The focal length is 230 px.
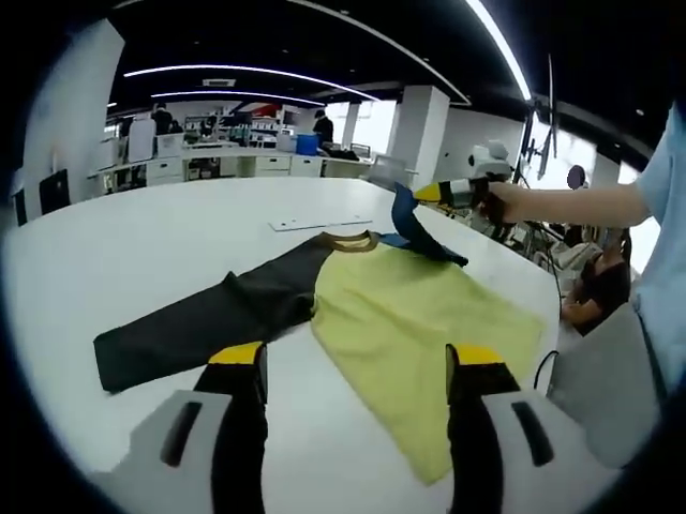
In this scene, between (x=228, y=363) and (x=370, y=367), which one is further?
(x=370, y=367)

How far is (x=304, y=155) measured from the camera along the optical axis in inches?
97.99

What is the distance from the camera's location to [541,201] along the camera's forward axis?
0.883 feet

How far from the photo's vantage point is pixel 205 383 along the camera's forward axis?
0.208 feet

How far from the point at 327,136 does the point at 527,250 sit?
435.6 cm

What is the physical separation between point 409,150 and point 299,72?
3.13 m

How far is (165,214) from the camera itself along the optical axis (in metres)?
0.44

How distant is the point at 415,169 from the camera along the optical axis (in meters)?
4.17

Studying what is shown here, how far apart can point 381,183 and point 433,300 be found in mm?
2784

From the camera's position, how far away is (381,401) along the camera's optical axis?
0.590ft

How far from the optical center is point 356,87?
189.52 inches

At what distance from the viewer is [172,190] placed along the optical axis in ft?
2.06

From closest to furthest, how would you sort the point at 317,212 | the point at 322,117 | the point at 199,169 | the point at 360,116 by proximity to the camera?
the point at 317,212 < the point at 199,169 < the point at 322,117 < the point at 360,116

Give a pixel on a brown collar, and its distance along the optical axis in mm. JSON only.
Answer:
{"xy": [348, 241], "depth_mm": 479}

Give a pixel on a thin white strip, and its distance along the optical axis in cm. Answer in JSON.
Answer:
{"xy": [322, 223], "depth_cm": 55.9}

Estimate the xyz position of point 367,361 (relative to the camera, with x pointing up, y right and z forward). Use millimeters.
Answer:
(-118, 14, 221)

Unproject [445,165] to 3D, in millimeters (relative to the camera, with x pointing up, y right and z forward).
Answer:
(2055, 2205, 4849)

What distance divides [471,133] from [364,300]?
17.929 ft

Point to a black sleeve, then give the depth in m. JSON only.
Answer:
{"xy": [204, 321], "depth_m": 0.213}

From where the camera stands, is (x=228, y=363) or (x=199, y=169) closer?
(x=228, y=363)

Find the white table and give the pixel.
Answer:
[139, 246]
